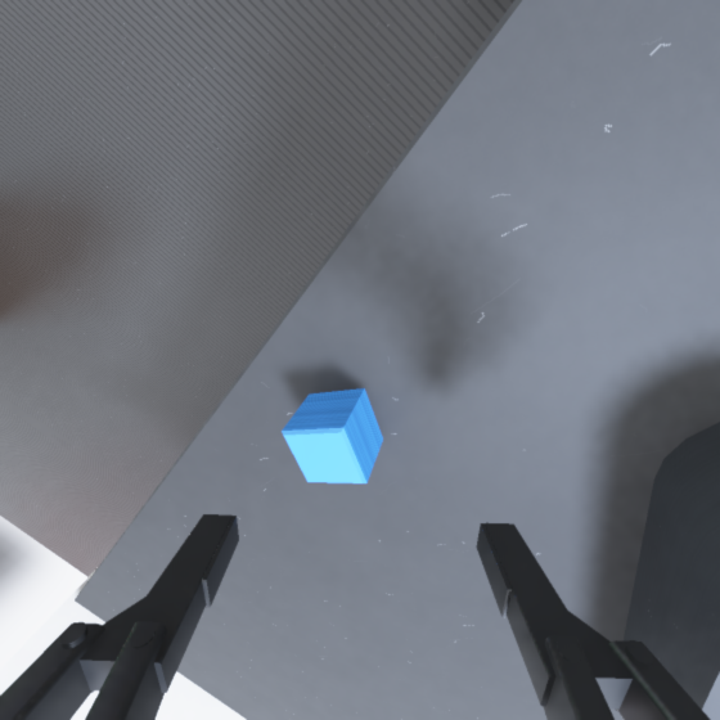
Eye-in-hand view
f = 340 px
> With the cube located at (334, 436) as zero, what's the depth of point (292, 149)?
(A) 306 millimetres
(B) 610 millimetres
(B)
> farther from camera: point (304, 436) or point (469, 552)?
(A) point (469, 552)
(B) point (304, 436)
(A)
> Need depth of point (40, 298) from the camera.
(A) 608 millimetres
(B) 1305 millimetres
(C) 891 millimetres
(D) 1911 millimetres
(B)
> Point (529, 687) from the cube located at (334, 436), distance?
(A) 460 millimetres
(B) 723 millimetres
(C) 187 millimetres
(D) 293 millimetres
(D)
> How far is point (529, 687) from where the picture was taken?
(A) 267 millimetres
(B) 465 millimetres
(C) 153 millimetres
(A)
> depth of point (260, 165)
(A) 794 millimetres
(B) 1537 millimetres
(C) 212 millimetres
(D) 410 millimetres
(A)
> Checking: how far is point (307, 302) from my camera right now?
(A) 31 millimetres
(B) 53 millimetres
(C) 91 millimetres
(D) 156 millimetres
(D)
